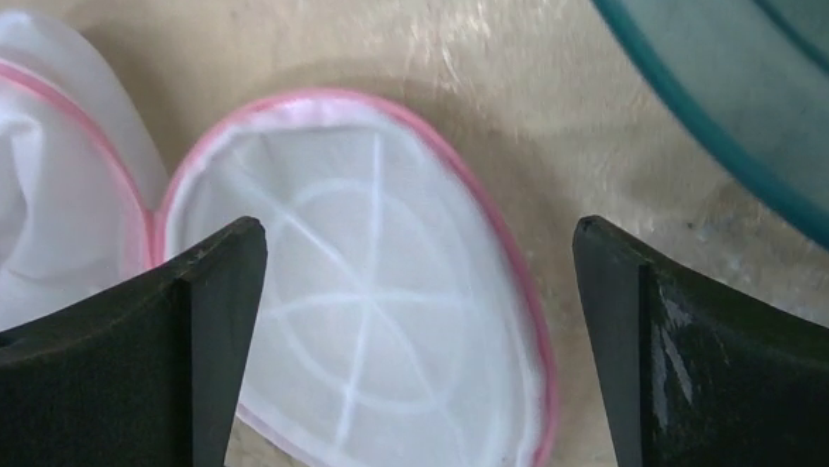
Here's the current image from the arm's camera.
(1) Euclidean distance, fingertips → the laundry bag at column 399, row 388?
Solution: 10.1 centimeters.
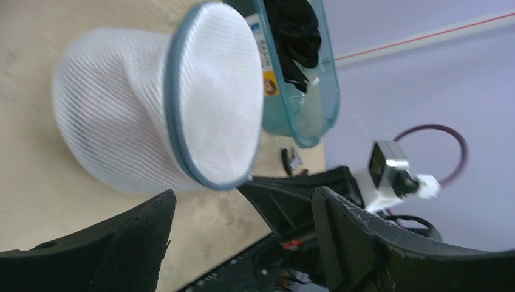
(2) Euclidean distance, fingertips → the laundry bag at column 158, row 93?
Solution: 8.5 centimeters.
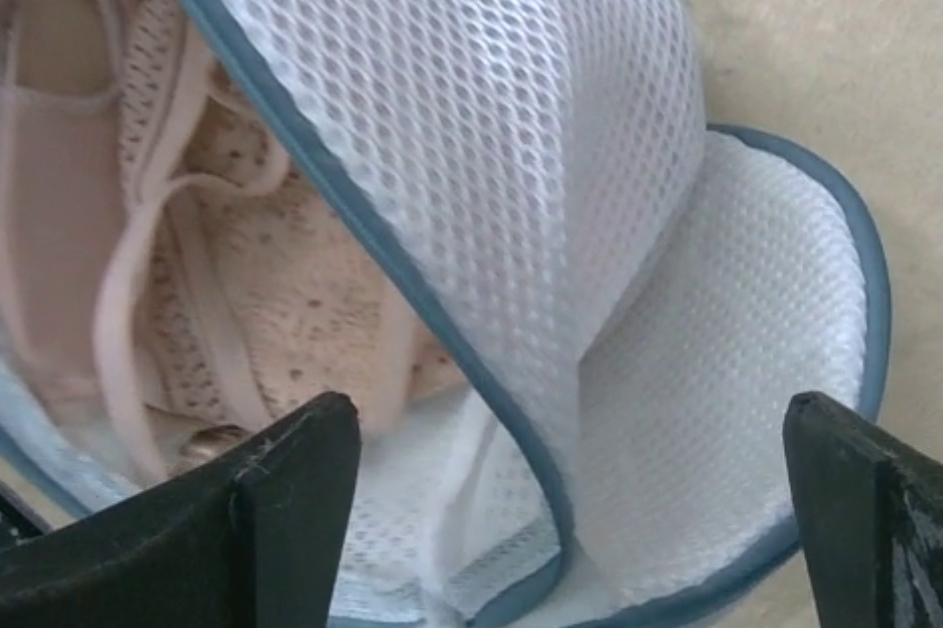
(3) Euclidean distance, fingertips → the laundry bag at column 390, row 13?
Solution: 7.4 centimeters.
